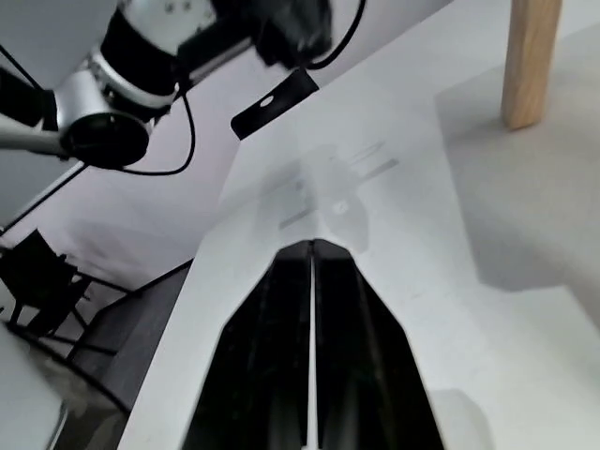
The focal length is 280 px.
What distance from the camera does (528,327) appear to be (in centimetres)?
11.3

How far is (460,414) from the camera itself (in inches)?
4.12

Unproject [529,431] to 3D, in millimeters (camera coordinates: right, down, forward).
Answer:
(74, 63, 92)

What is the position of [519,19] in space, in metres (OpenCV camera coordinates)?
(0.123, -0.125, 0.159)

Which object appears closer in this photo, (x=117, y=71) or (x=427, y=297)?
(x=427, y=297)

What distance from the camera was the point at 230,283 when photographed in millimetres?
262

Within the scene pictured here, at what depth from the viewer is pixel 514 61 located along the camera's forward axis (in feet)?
0.590

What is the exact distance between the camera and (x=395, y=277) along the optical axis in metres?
0.168

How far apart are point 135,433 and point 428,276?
21.1 centimetres

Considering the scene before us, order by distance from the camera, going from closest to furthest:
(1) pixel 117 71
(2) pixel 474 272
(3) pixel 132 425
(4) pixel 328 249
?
(4) pixel 328 249 < (2) pixel 474 272 < (3) pixel 132 425 < (1) pixel 117 71

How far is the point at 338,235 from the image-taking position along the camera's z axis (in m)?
0.226

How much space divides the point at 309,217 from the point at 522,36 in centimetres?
19.1

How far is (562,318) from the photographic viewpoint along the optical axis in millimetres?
109

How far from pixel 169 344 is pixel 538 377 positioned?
0.246 meters

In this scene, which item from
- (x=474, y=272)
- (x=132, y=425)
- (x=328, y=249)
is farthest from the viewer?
(x=132, y=425)

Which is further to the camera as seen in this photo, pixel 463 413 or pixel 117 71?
pixel 117 71

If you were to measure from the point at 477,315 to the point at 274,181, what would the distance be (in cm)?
32.3

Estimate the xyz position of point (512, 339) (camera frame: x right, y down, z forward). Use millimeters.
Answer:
(83, 40, 113)

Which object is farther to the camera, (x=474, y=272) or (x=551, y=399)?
(x=474, y=272)

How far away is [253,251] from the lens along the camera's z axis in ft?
0.933

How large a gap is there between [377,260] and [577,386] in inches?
4.22

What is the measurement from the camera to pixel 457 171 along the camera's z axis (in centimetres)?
20.7

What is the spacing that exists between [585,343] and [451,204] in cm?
10.5
